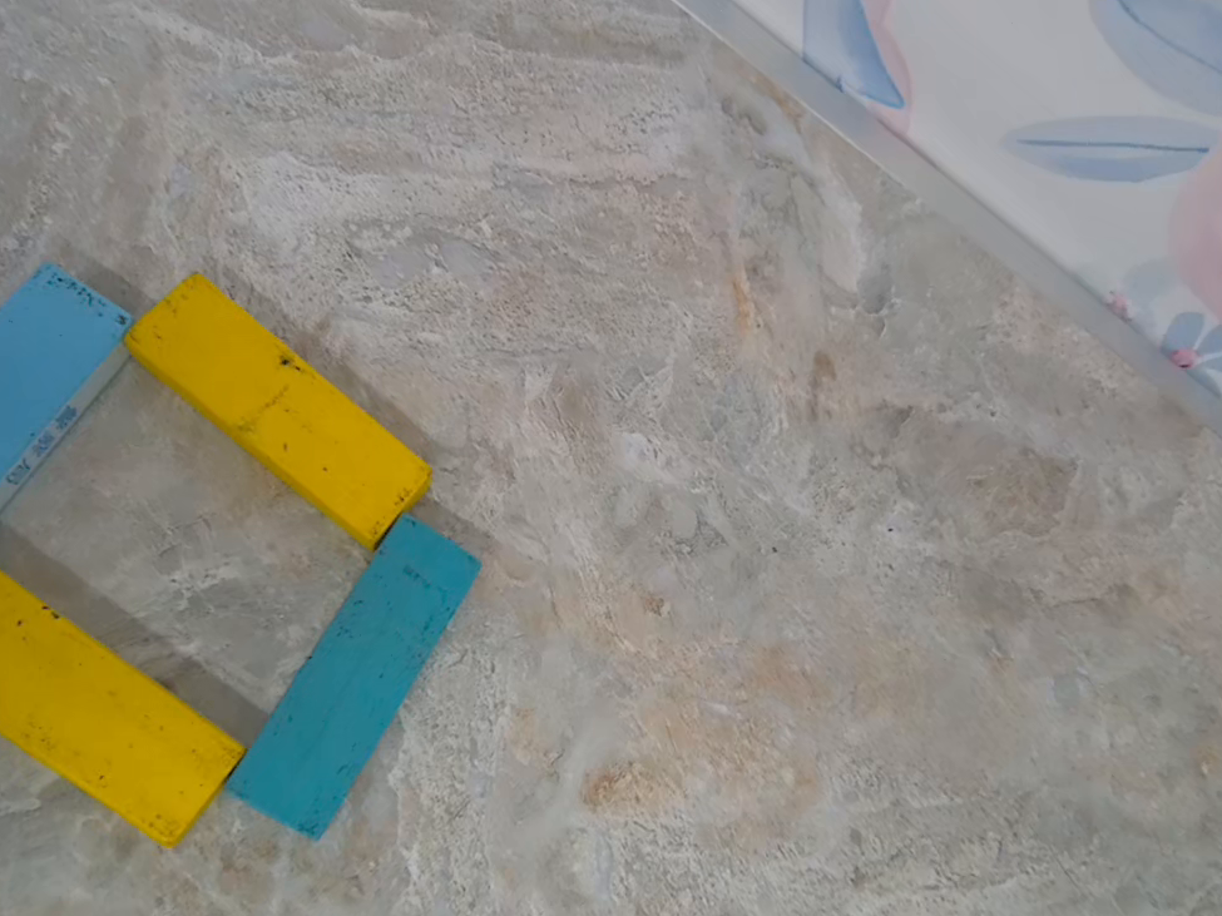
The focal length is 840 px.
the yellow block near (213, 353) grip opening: 3 centimetres
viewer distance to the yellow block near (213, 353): 26 centimetres
